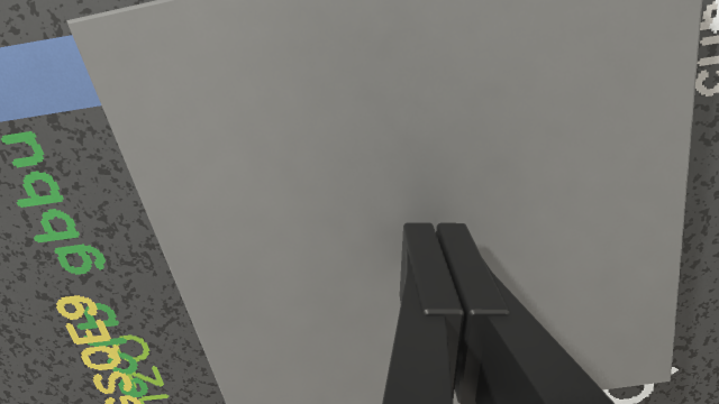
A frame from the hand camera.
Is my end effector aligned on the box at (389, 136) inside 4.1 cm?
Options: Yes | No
Yes
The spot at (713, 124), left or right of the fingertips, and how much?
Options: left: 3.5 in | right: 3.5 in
right: 3.5 in
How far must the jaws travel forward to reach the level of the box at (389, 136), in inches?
0.3 in
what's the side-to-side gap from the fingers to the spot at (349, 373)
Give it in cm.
left: 2.0 cm
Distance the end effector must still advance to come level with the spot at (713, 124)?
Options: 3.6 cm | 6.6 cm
3.6 cm
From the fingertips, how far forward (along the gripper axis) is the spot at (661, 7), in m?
0.007 m
